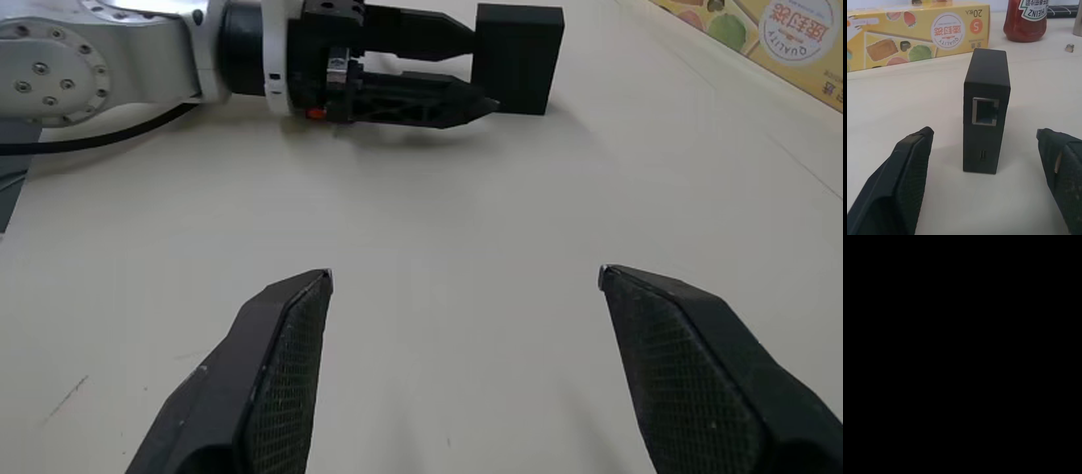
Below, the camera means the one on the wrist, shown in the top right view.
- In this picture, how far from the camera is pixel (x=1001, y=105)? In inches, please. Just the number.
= 3.2
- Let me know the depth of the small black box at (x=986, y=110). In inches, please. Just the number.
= 3.3
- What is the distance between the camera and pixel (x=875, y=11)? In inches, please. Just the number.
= 8.6
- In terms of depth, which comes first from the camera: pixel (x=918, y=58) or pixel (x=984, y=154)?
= pixel (x=984, y=154)
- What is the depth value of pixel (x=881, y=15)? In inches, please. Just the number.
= 8.5
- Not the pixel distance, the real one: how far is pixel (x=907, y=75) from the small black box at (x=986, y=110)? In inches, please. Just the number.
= 6.6
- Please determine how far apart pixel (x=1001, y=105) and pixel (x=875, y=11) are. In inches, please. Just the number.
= 8.5
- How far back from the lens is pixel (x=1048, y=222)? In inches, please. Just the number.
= 3.3
